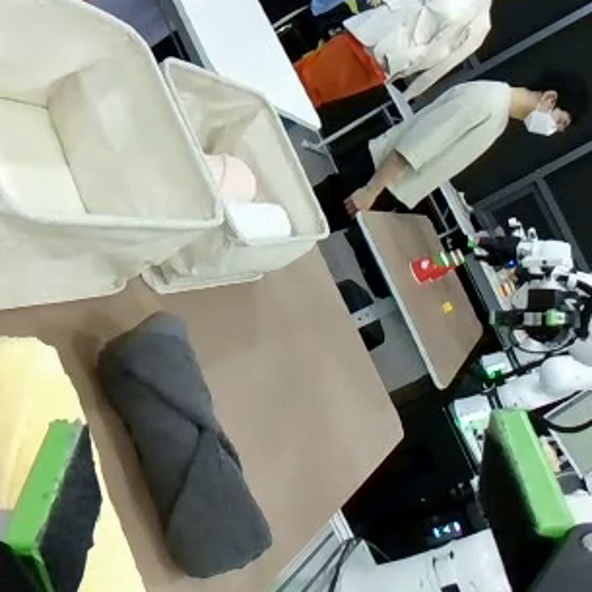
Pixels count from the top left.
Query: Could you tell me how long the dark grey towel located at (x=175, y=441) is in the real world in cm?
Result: 20.4cm
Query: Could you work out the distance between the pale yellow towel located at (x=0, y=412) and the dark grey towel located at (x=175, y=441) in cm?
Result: 16.4cm
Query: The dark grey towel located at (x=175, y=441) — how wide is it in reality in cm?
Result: 7.1cm
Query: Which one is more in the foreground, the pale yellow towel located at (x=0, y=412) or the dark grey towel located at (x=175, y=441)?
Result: the pale yellow towel
